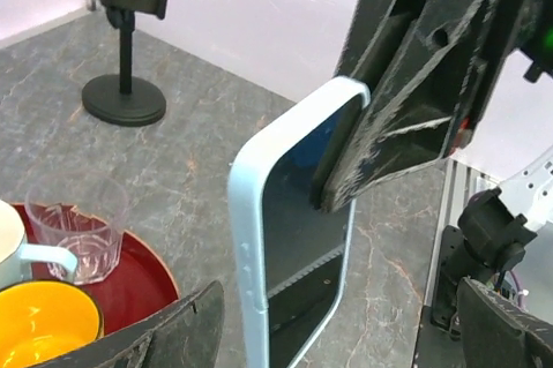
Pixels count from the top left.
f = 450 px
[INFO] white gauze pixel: not in the image
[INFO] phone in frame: true
